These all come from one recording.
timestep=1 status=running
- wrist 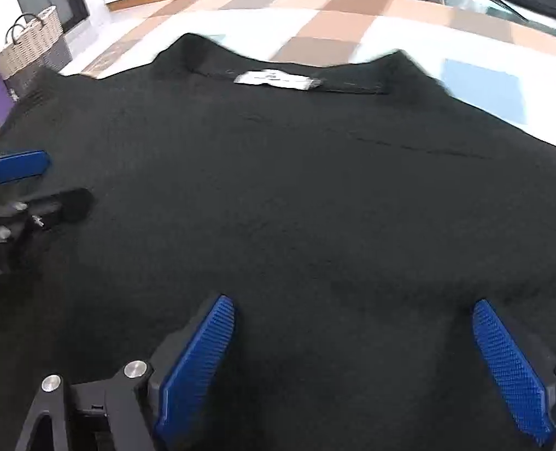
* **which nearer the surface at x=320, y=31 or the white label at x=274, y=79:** white label at x=274, y=79
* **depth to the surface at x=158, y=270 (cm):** 14
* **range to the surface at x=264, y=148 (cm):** 17
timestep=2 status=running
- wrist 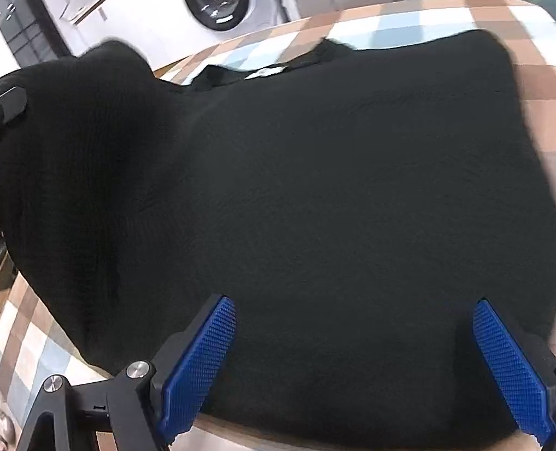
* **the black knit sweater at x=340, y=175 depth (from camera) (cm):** 21
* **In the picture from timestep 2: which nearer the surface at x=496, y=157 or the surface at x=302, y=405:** surface at x=302, y=405
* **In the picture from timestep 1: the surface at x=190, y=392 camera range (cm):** 8
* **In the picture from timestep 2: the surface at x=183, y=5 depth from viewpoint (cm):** 191
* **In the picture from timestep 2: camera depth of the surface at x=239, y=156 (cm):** 25
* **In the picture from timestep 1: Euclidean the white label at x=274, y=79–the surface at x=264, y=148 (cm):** 8
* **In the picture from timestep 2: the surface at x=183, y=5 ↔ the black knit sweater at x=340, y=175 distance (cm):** 238
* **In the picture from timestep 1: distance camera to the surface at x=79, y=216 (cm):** 17
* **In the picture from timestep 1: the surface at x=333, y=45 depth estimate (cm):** 25
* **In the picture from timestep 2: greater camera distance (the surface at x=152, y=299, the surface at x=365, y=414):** surface at x=152, y=299
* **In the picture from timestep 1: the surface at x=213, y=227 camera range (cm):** 15
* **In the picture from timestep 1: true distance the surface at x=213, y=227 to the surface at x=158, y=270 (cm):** 3
